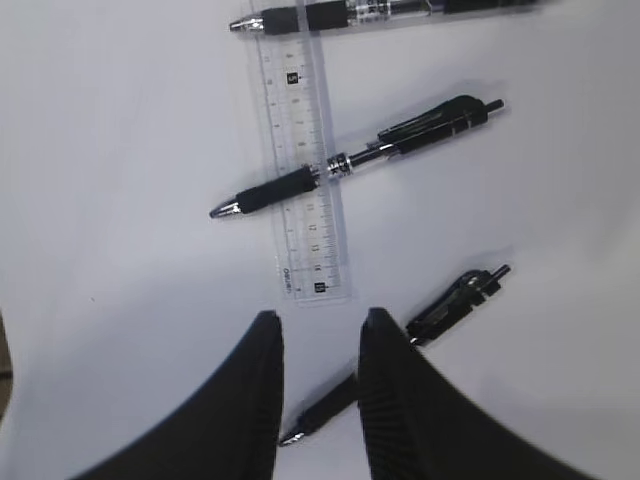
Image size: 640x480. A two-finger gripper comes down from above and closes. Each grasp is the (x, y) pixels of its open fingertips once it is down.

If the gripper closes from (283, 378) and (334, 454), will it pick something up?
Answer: Yes

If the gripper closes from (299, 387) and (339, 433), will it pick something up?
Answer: Yes

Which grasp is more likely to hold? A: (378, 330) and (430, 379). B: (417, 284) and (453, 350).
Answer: B

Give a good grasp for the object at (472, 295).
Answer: [[434, 271], [482, 326]]

